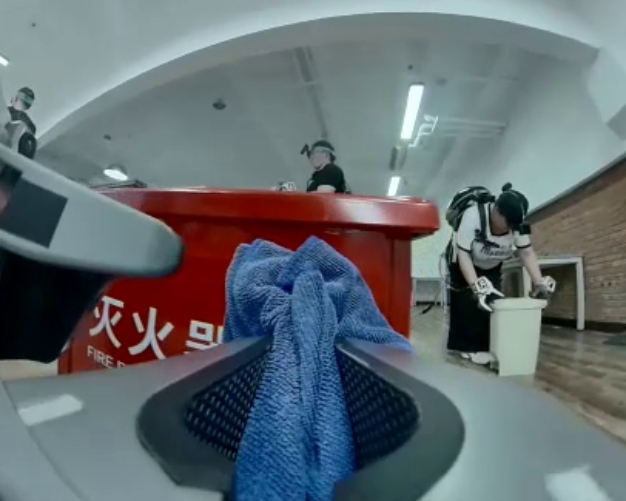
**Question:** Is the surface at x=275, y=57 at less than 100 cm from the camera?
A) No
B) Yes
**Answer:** A

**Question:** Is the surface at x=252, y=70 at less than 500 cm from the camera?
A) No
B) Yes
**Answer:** B

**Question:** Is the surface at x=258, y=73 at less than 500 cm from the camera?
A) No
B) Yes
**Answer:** B

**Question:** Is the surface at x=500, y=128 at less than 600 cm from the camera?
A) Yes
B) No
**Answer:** A

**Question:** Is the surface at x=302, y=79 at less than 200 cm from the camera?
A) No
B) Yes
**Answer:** A

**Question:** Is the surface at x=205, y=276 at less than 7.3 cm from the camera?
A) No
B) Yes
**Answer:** A

